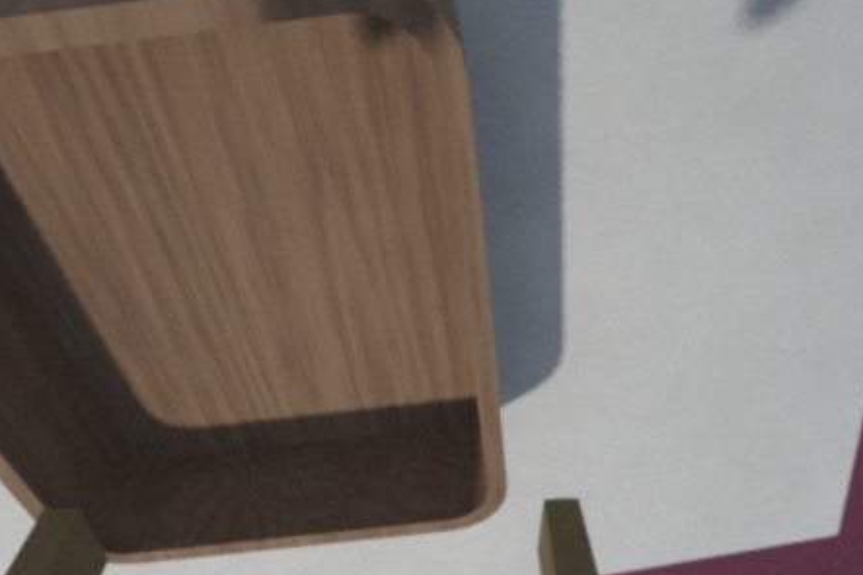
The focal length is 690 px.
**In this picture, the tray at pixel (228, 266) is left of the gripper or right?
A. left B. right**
A

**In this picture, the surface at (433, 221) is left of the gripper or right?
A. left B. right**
B

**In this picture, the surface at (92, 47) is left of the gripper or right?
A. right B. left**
B

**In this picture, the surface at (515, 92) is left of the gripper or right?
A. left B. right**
B

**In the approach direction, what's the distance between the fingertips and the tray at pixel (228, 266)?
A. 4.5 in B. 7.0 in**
A

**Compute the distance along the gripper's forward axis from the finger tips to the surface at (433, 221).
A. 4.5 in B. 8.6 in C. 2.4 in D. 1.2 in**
A

